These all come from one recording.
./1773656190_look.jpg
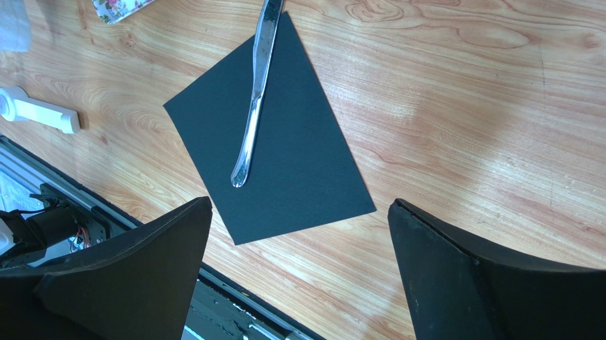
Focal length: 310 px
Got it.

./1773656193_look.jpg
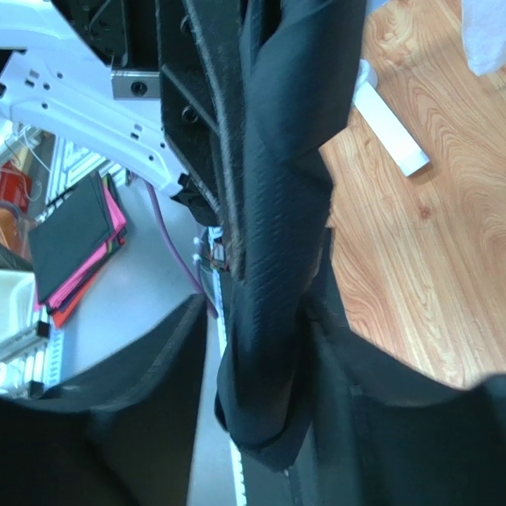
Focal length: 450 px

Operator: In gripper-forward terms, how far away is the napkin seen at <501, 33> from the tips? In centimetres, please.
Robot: 34.9 centimetres
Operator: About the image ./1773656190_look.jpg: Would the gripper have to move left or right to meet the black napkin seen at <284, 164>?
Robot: left
